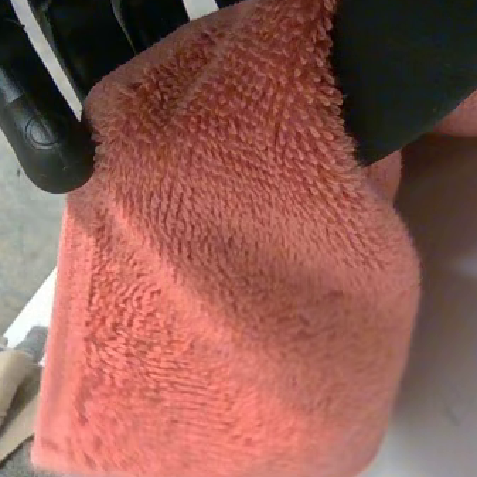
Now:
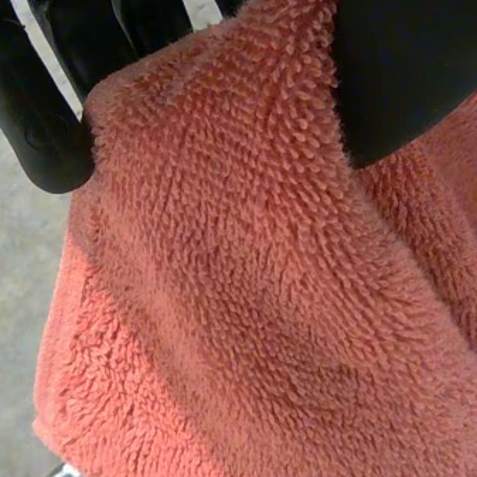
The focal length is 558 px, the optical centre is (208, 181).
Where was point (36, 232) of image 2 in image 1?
out of view
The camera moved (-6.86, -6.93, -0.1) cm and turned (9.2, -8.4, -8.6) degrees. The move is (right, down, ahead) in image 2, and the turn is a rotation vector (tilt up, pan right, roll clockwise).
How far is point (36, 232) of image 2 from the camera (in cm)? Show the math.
Same point in image 1: out of view, so can't triangulate
Depth ≈ 60.9 cm
